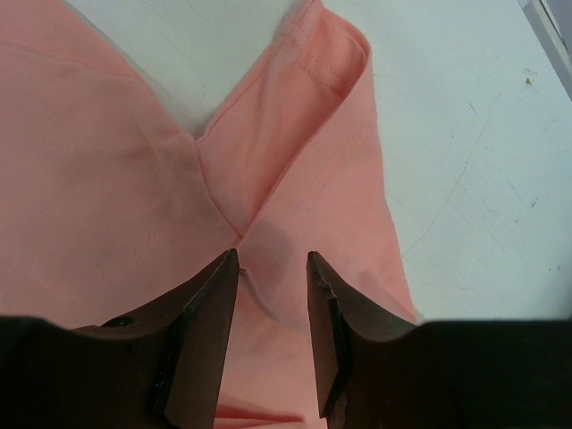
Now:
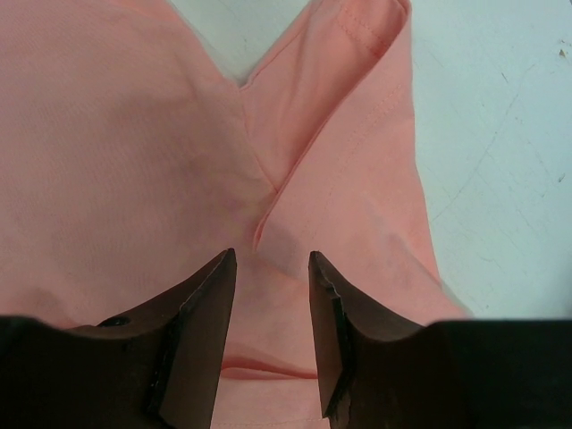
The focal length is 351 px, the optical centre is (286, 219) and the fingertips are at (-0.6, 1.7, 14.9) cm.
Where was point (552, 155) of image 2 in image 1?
[524, 181]
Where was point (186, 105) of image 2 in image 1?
[142, 157]
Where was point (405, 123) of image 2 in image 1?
[373, 160]
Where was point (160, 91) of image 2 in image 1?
[114, 145]
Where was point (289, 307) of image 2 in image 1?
[261, 349]
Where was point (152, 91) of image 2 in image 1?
[105, 146]
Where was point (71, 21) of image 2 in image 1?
[16, 78]
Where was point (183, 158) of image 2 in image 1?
[142, 211]
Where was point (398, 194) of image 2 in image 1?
[368, 231]
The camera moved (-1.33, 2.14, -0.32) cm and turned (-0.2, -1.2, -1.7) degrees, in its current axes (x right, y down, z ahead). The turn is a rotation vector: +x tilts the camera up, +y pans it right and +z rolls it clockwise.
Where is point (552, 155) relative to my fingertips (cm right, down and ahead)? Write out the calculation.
In image 1: (524, 181)
Lens distortion: small
Without the rotation = (524, 181) rotated by (0.2, 1.2, 1.7) degrees = (536, 186)
Shift in y = 186 - 155 = 31 px
Pixels from centre = 186 - 219 = -33 px
Depth = (focal length · move down - pixels from centre · move ahead) / shift = (351 · 2.14 - (-33) · (-0.32)) / 31 = (751.14 - 10.56) / 31 = 740.58 / 31 = 23.9 cm
Right of the camera ≈ 18.4 cm
Down from the camera ≈ -4.4 cm
From the fingertips = (right, down, depth) - fingertips = (18.4, -4.4, 23.9) - (-0.6, 1.7, 14.9) = (19.0, -6.1, 9.0) cm
Between the fingers? no
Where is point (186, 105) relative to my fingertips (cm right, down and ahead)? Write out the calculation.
In image 1: (142, 157)
Lens distortion: small
Without the rotation = (142, 157) rotated by (0.2, 1.2, 1.7) degrees = (152, 152)
Shift in y = 152 - 105 = 47 px
Pixels from centre = 152 - 219 = -67 px
Depth = (focal length · move down - pixels from centre · move ahead) / shift = (351 · 2.14 - (-67) · (-0.32)) / 47 = (751.14 - 21.44) / 47 = 729.7 / 47 = 15.5 cm
Right of the camera = (x - centre x) · depth / focal length = (186 - 286) · 15.5 / 351 = -4.4 cm
Down from the camera = (y - centre y) · depth / focal length = (105 - 219) · 15.5 / 351 = -5.0 cm
From the fingertips = (right, down, depth) - fingertips = (-4.4, -5.0, 15.5) - (-0.6, 1.7, 14.9) = (-3.8, -6.7, 0.6) cm
Between the fingers? no
